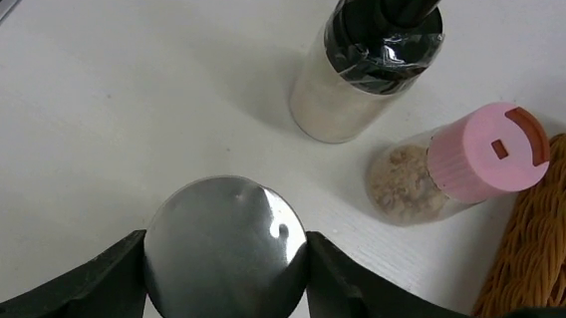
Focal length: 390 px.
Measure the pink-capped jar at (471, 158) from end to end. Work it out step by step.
Actual size ≈ 11.1 cm
Edge pixels: (369, 195), (544, 133)
Apparent size = √((544 - 369)² + (195 - 133)²) = 186 px
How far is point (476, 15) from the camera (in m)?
0.33
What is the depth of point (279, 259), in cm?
12.3
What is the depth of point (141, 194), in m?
0.28
